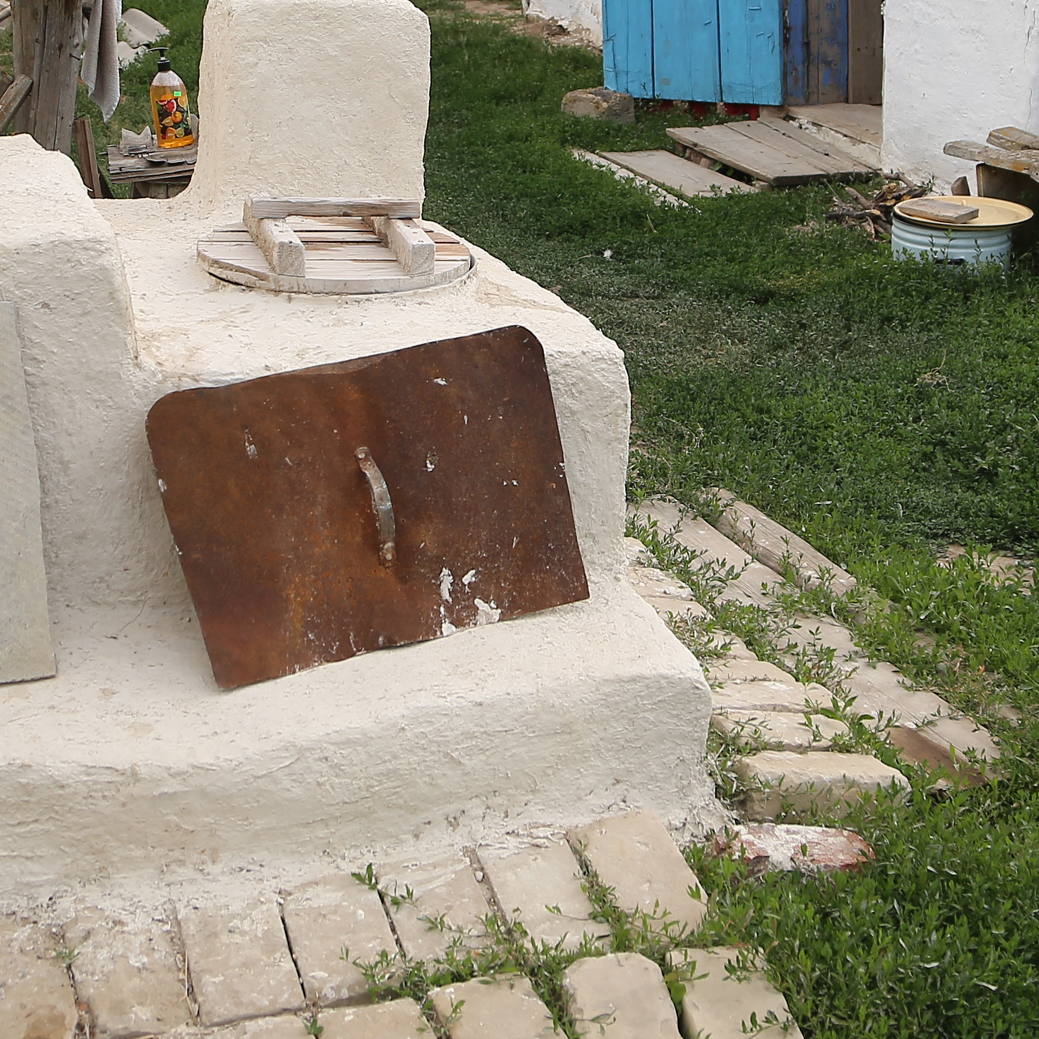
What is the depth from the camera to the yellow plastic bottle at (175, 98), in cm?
589.1
